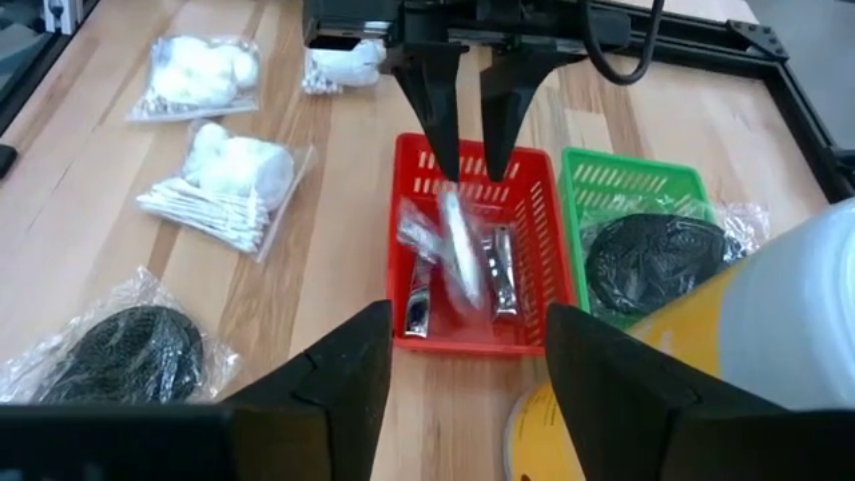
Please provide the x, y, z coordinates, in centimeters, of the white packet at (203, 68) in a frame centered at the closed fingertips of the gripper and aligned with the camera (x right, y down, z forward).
(-19.5, -16.1, 24.3)
